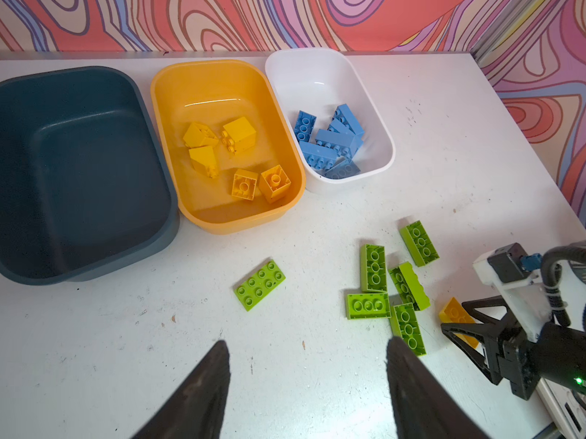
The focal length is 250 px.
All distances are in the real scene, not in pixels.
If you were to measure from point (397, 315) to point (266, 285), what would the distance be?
189 millimetres

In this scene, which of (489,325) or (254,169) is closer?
(489,325)

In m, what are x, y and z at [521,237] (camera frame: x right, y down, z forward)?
(0.447, 0.033, 0.457)

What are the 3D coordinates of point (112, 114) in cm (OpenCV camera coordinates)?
(-26.6, -14.6, 37.6)

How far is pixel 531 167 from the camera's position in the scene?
53.5cm

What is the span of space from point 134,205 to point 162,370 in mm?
197

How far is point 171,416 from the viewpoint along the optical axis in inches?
2.49

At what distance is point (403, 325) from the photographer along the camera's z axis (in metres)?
0.341

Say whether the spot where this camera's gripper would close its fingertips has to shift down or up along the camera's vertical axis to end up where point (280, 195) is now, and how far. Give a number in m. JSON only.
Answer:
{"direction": "up", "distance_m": 0.082}

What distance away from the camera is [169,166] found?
30.3cm

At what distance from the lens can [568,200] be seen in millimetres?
564

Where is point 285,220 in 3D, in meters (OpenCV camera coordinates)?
(-0.010, 0.001, 0.380)

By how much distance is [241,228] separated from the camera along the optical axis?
32.9cm

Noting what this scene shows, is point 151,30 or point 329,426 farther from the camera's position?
point 151,30

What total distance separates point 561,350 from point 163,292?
441 mm

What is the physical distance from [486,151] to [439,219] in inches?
9.16

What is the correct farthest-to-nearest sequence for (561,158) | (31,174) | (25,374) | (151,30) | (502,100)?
(502,100), (561,158), (151,30), (31,174), (25,374)

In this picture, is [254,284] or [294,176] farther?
[294,176]

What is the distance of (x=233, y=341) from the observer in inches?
12.31

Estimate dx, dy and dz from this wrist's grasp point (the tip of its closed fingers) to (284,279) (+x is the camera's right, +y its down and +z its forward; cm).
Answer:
(-1.4, 2.9, 25.4)

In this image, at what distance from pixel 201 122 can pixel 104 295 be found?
10.31 inches

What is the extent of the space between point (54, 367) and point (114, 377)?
0.060 meters

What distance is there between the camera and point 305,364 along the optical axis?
31.8 cm

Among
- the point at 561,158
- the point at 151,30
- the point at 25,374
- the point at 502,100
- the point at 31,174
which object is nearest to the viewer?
the point at 25,374

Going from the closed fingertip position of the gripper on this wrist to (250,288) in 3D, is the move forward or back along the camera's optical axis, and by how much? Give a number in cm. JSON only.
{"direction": "forward", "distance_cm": 23.3}

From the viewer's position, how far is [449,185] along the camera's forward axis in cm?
46.7

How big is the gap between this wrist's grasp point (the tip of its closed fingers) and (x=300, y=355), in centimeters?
25.3
